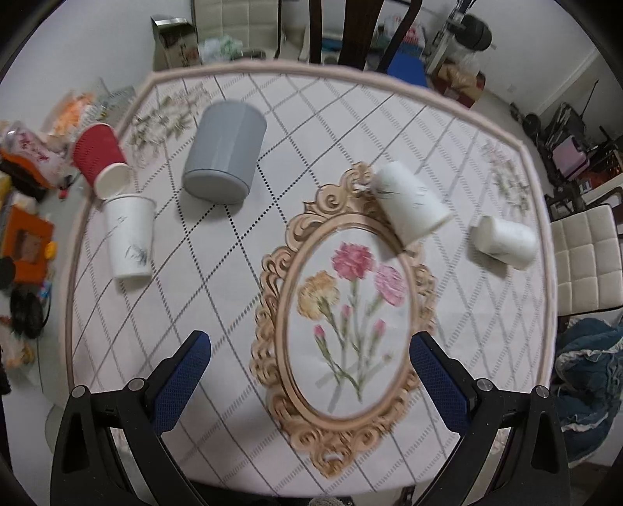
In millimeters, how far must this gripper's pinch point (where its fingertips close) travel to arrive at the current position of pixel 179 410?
81

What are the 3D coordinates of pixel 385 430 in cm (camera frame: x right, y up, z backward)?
(9.6, -20.9, -23.8)

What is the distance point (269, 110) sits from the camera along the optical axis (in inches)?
12.19

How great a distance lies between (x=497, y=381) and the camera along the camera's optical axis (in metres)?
0.259

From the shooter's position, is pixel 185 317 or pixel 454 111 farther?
pixel 454 111

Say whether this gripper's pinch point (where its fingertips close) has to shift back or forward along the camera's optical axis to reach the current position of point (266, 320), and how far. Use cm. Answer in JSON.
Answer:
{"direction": "forward", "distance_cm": 12.6}

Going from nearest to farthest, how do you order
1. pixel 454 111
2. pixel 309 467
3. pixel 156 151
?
pixel 309 467
pixel 156 151
pixel 454 111

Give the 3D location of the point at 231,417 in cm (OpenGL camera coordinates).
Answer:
(-9.1, -17.8, -22.9)

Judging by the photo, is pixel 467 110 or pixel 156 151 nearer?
pixel 156 151

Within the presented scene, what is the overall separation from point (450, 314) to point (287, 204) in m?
0.254

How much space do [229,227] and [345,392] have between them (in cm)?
23.7

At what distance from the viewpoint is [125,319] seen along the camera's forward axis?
238mm

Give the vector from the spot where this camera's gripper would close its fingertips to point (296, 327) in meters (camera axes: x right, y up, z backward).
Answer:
(-0.015, -0.032, -0.127)

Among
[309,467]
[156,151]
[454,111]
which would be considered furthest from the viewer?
[454,111]

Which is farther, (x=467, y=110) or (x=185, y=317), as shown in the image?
(x=467, y=110)

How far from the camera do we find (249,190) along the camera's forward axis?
9.64 inches

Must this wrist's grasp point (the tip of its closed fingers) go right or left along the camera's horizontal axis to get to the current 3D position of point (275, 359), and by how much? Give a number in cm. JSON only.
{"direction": "left", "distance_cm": 3.8}

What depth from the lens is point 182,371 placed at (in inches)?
3.32

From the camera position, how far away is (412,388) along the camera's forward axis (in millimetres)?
251

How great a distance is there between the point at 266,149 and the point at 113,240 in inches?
8.89

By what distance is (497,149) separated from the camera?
0.350 meters

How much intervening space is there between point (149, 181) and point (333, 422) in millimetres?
402

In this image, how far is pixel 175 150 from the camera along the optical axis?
0.286 metres

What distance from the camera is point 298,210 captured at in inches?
11.09

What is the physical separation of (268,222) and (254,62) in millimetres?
353

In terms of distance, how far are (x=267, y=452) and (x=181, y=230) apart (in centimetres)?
29.4

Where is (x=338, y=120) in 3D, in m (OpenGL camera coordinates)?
(0.044, 0.218, -0.315)
